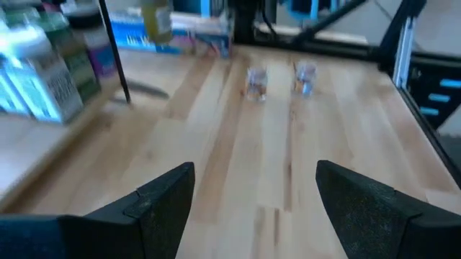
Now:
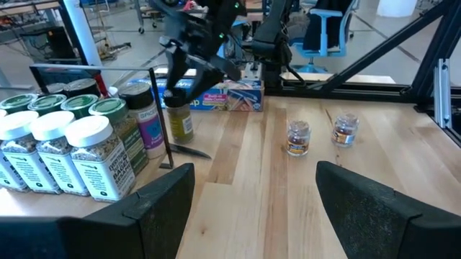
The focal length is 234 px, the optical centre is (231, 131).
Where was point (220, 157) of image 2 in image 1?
[178, 97]
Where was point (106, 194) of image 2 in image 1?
[48, 114]
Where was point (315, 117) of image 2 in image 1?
[280, 68]
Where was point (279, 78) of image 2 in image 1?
[252, 26]
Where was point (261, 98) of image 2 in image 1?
[229, 45]
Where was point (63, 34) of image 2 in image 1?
out of view
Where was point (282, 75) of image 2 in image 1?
[256, 24]
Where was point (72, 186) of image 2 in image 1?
[13, 104]
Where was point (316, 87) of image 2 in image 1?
[288, 40]
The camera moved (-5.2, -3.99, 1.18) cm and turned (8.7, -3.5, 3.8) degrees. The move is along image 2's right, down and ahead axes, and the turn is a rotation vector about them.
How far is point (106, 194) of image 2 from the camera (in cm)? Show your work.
In image 1: (48, 114)
Lens distortion: small
Corrected for the turn = (48, 114) rotated by (-8.7, 3.5, -3.8) degrees = (70, 161)
Parallax in x = 70 − 106 = -36 px
Pixels from centre = 70 − 231 = -161 px
Depth = (focal length × move right − pixels from centre × move ahead) ÷ parallax = (234 × (-5.2) − (-161) × 1.18) ÷ (-36) = (-1216.8 − (-189.98)) ÷ (-36) = -1026.82 ÷ (-36) = 28.5 cm
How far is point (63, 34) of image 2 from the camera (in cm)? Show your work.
In image 1: out of view, so can't triangulate
Depth ≈ 291.1 cm
